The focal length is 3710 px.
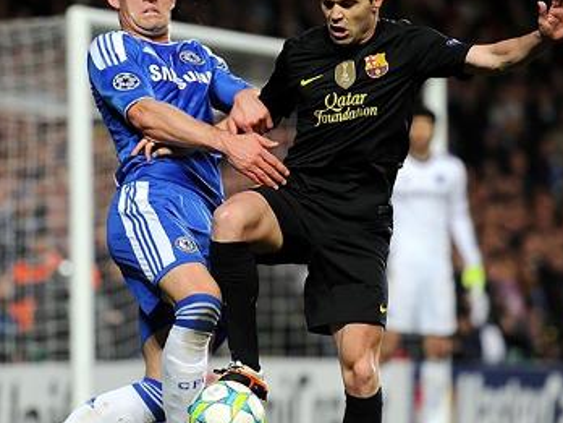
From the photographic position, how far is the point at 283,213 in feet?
45.8

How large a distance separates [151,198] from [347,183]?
86cm

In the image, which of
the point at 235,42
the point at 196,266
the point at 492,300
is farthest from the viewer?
the point at 492,300

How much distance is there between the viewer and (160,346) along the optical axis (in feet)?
46.6

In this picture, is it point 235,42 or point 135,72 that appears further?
point 235,42

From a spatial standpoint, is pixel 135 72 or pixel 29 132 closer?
pixel 135 72

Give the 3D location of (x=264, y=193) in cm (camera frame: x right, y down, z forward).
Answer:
(-6, -7, 1398)

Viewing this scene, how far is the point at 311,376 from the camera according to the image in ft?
101

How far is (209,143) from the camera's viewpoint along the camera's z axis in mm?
13438

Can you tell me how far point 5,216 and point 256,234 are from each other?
14.9 metres

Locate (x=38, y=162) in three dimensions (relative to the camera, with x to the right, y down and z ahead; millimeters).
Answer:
(-1894, -378, 28877)

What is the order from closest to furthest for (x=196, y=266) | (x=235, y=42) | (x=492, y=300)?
(x=196, y=266), (x=235, y=42), (x=492, y=300)

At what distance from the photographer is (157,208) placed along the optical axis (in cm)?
1362

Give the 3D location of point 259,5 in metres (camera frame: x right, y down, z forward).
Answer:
(-0.25, -2.39, 43.16)

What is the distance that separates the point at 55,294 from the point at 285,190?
1527cm

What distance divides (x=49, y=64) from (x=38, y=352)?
7.35ft

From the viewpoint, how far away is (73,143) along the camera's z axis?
974 inches

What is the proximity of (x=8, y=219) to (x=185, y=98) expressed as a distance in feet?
47.3

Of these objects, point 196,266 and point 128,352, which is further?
point 128,352

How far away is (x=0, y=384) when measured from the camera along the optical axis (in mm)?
26594

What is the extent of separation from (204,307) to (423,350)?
1629 cm

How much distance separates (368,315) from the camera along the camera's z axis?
13.8 metres

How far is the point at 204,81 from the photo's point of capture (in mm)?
14353
